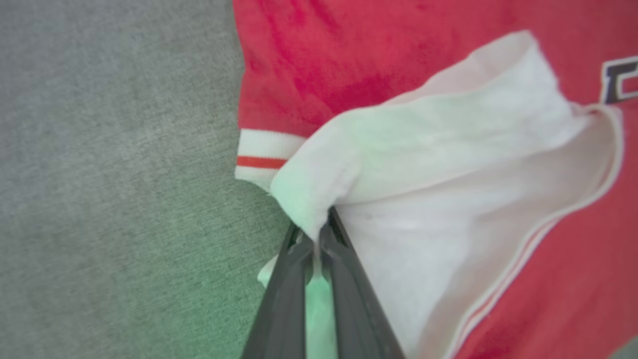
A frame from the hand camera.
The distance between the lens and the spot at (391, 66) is 105 millimeters.
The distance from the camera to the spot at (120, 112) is 99 millimeters.
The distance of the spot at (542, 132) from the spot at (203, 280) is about 155 millimeters.
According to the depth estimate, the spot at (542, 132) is 102 millimeters from the camera.
